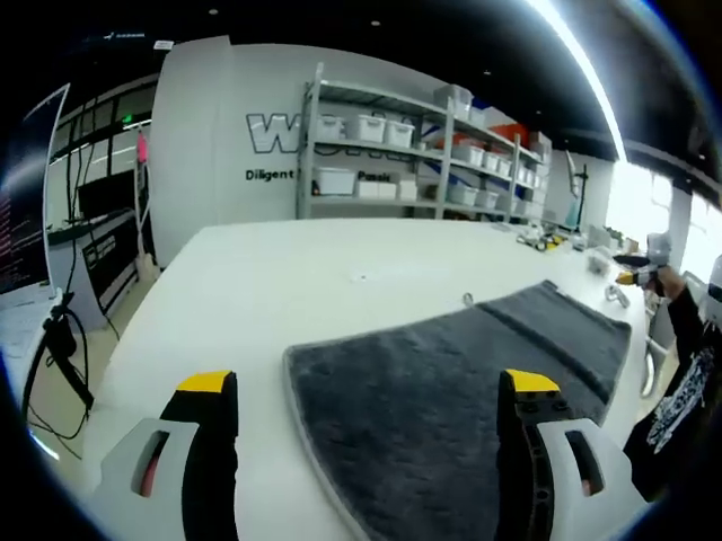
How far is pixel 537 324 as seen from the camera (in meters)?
0.367

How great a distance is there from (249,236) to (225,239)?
8.9 centimetres

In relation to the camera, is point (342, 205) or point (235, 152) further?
point (342, 205)

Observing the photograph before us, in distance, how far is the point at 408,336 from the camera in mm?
325

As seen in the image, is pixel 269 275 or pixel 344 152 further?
pixel 344 152

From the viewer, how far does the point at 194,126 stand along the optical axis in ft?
5.409

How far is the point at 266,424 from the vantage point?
18.4 centimetres

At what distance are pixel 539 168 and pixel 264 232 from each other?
5216 millimetres

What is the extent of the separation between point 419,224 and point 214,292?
943 millimetres

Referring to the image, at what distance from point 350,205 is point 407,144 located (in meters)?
1.003

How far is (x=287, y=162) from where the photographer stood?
2.332m

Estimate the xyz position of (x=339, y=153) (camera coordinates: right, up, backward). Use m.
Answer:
(-0.300, 1.341, -2.531)

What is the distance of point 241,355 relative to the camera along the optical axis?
0.264 meters

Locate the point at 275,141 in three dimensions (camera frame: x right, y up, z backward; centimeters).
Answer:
(-95.7, 137.8, -217.9)

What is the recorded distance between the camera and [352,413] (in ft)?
0.674

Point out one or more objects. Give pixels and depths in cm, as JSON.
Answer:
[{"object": "white table", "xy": [293, 271], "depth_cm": 51.5}, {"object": "dark grey towel", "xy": [451, 383], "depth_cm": 24.3}]

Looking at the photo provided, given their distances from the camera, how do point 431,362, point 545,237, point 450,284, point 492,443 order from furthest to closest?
point 545,237 > point 450,284 > point 431,362 > point 492,443

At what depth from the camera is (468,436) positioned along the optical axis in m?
0.173
